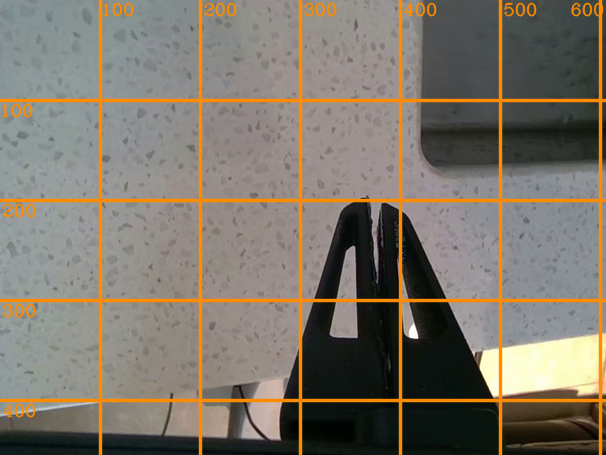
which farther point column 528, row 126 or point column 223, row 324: point column 528, row 126
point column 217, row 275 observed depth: 19.2 centimetres
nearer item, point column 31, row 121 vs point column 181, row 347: point column 31, row 121
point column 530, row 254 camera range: 21.6 centimetres
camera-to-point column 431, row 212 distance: 20.0 centimetres
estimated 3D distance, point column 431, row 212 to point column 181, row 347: 13.7 centimetres
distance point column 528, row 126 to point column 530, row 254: 7.9 centimetres
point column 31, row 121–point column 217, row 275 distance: 9.7 centimetres
